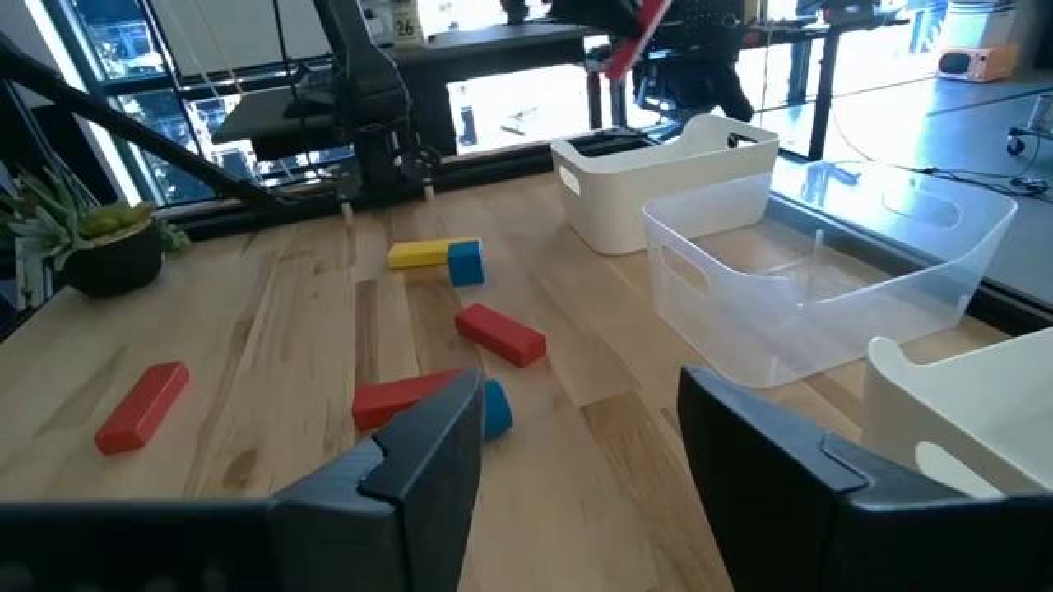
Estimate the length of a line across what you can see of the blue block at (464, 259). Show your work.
Actual size ≈ 3.7 cm
Endpoints: (463, 244), (467, 285)
Size in pixels = √((467 - 463)² + (285 - 244)²) = 41 px
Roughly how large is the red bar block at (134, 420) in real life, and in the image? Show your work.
Actual size ≈ 7.6 cm
Endpoints: (109, 455), (178, 363)
Size in pixels = √((178 - 109)² + (455 - 363)²) = 115 px
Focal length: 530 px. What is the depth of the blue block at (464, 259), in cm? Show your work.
Distance = focal length · actual size / size in pixels = 530 · 3.7 / 41 = 47.8 cm
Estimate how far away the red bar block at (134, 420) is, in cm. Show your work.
Distance = focal length · actual size / size in pixels = 530 · 7.6 / 115 = 35.0 cm
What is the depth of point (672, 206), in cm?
48.3
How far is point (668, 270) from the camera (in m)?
0.361
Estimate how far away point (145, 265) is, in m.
0.549
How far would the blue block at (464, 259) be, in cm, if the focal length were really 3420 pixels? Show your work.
Distance = focal length · actual size / size in pixels = 3420 · 3.7 / 41 = 308.6 cm
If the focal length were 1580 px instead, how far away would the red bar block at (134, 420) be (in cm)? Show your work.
Distance = focal length · actual size / size in pixels = 1580 · 7.6 / 115 = 104.4 cm
